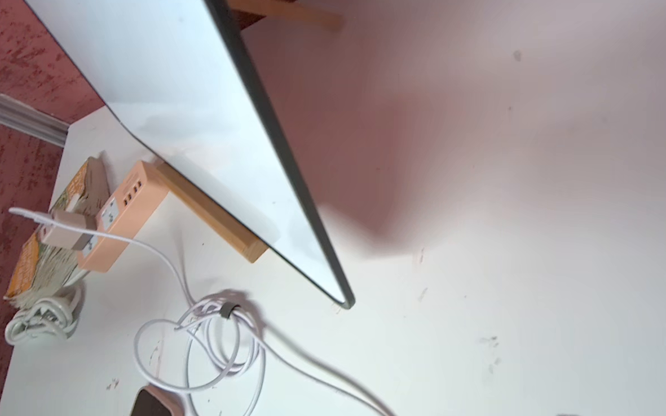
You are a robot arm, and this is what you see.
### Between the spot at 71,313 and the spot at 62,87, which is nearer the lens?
spot at 71,313

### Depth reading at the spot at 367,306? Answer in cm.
31.0

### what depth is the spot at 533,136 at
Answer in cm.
26.9

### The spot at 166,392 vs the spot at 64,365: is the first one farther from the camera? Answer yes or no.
No.

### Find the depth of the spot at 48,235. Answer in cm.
51.8

